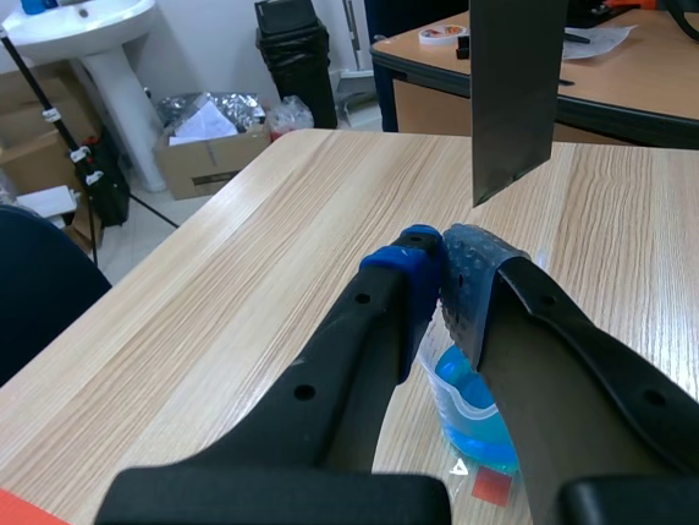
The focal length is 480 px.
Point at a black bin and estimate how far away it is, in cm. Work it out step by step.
Position in the image: (291, 39)
Opposite edges: (266, 65), (328, 59)
Size in pixels = √((328 − 266)² + (65 − 59)²) = 62 px
Real size ≈ 27.7 cm
Distance = focal length × real size / size in pixels = 480 × 27.7 / 62 = 214.5 cm
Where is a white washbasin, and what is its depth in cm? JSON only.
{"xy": [95, 25], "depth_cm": 180.4}
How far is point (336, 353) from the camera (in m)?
0.077
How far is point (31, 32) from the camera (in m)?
1.789
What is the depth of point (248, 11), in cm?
216.6
